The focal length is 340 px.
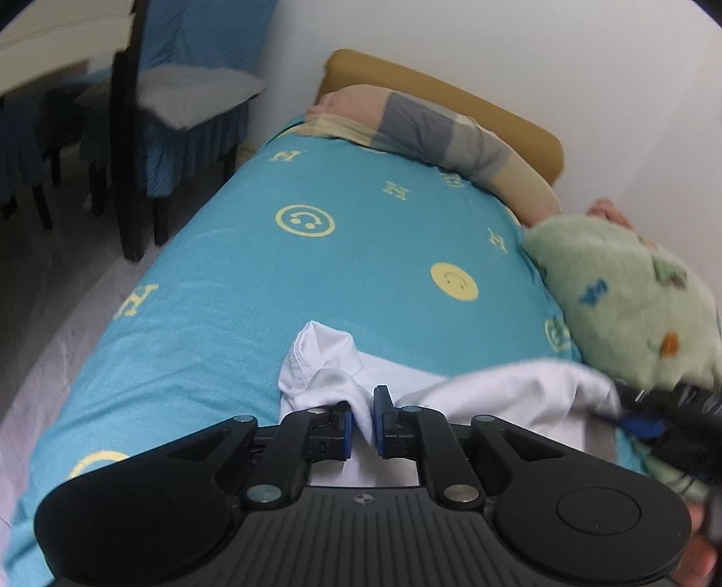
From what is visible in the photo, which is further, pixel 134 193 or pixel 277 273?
pixel 134 193

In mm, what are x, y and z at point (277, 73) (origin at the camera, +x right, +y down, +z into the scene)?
(-292, -823, 919)

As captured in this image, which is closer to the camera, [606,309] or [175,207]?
[606,309]

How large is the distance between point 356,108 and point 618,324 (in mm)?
637

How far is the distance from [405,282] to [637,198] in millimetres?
1101

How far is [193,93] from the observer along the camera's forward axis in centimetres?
58.6

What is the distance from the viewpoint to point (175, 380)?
8.64 inches

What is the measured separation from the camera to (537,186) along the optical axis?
71.2cm

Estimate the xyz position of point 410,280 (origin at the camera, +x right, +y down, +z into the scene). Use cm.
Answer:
(5.6, -3.5, 38.6)

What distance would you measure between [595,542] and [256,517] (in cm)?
6.2

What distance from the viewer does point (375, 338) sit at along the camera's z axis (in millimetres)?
310

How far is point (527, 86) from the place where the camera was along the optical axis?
0.80 m

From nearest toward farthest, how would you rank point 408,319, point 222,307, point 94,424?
point 94,424, point 222,307, point 408,319

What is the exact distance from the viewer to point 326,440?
9.8 cm

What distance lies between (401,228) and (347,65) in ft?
2.20

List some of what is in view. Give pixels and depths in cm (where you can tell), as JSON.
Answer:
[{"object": "green fleece blanket", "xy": [632, 303], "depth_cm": 38.1}, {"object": "striped pillow", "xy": [429, 131], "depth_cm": 64.0}, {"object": "white garment", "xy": [497, 398]}, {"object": "blue bed sheet", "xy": [271, 280], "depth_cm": 31.7}]

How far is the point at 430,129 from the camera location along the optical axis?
0.64 metres

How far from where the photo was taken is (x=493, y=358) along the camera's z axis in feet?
1.13
